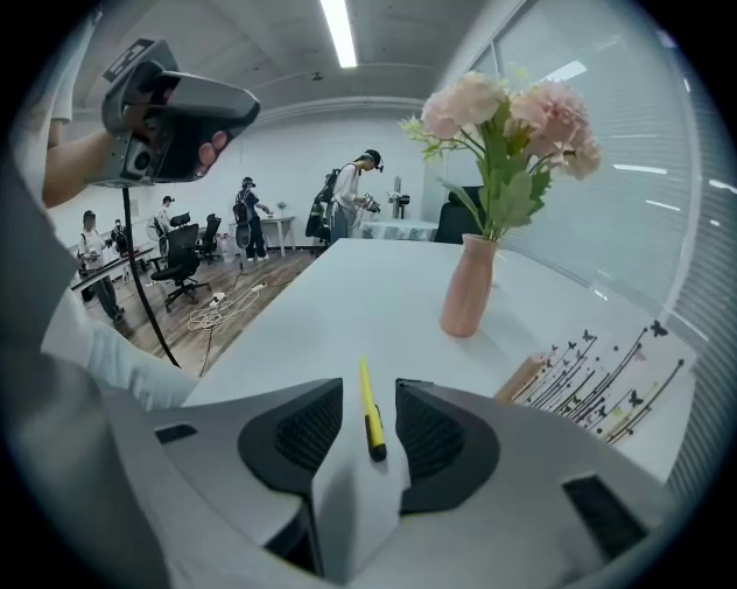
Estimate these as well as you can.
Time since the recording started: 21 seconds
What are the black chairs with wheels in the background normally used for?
Sitting on, such as at a desk.
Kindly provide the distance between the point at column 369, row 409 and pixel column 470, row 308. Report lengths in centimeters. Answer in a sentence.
The vector from the point at column 369, row 409 to pixel column 470, row 308 has a length of 17.0cm.
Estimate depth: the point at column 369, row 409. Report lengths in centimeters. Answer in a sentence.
The point at column 369, row 409 is at a depth of 13.3cm.
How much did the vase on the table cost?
Can't tell from the photo.
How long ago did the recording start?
21 seconds ago.
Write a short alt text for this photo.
A gripper's jaws over a white table with a vase of flowers, with people working in the room behind.
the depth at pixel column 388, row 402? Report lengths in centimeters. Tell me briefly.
Pixel column 388, row 402 sits 14.6cm from the camera.
